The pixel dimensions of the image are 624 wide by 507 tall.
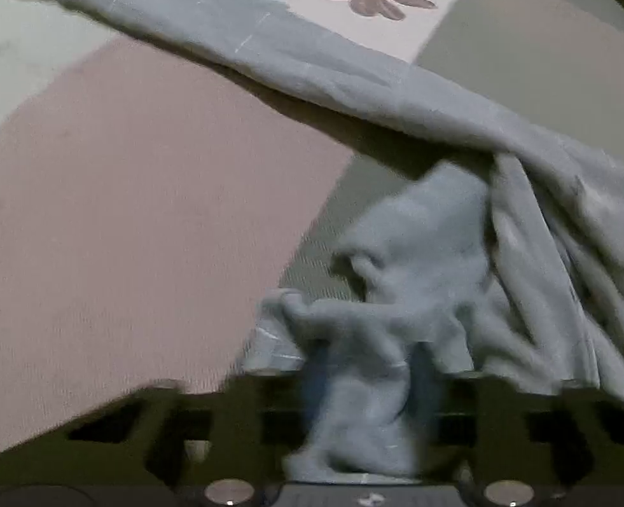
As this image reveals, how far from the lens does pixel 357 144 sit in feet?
0.755

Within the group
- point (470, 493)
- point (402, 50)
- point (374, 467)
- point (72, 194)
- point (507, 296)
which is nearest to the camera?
point (470, 493)

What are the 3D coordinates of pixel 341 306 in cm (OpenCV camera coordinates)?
(0.9, 1.6, 14.7)

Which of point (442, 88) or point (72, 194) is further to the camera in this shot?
point (442, 88)

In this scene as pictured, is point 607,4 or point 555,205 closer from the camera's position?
point 555,205

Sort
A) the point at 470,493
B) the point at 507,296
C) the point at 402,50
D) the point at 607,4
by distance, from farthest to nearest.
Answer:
1. the point at 607,4
2. the point at 402,50
3. the point at 507,296
4. the point at 470,493

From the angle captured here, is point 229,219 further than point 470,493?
Yes

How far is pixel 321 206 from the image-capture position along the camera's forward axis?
20.5 cm

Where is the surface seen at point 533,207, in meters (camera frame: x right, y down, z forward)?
(0.082, -0.017, 0.162)

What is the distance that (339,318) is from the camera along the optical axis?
5.70 inches

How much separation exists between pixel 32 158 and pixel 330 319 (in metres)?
0.161

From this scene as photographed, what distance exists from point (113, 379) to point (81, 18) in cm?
23.9

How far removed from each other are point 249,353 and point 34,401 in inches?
3.20

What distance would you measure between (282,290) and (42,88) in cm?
17.9

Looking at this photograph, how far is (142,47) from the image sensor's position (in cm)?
24.9

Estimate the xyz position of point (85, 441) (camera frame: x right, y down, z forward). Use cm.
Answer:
(-3.8, 3.0, 6.7)

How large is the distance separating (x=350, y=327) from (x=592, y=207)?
0.108 metres

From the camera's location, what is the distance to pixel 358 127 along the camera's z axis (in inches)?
9.34

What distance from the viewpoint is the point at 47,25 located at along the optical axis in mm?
250

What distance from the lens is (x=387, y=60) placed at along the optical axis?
0.815 ft

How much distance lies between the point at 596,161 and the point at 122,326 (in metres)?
0.263

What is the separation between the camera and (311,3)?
12.27 inches

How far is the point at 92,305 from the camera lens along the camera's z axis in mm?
163
